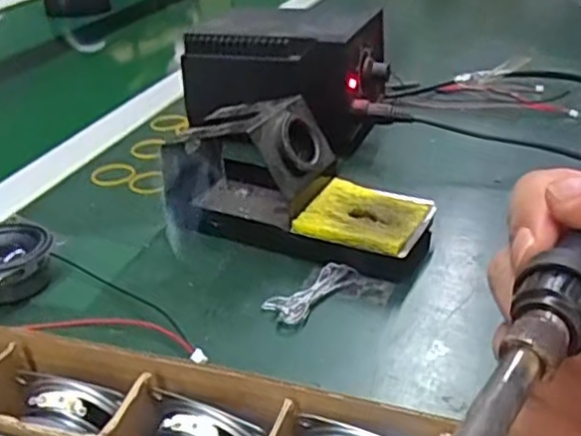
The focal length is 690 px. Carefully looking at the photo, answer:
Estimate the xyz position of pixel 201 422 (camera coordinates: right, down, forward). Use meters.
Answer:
(-0.030, 0.070, 0.238)

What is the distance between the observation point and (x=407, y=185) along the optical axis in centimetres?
50.5

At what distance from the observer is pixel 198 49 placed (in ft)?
1.743

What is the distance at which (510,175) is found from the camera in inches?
19.73

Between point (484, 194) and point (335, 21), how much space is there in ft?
2.298

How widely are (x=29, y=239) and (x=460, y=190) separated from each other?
288 mm

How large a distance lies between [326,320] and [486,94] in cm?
36.2

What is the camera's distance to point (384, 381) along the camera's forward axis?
32.3 centimetres

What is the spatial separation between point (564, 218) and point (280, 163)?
24.3 cm

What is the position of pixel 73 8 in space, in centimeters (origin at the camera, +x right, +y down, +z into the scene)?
(-29.9, -28.9, 96.1)

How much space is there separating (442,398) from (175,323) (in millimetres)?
138

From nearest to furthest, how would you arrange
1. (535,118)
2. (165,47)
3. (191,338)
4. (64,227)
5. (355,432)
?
(355,432) < (191,338) < (64,227) < (535,118) < (165,47)

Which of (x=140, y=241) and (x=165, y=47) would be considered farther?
(x=165, y=47)

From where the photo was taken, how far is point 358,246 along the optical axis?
386 millimetres

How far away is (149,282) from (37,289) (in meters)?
0.062

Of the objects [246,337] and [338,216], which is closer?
[246,337]

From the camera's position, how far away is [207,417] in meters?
0.238

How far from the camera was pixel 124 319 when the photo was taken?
1.191 ft

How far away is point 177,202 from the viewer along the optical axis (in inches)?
17.15

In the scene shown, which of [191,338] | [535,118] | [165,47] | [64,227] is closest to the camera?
[191,338]

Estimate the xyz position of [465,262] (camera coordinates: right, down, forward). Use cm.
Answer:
(10.4, 2.7, 40.7)

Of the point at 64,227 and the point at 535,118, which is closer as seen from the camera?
the point at 64,227

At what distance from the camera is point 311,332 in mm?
354
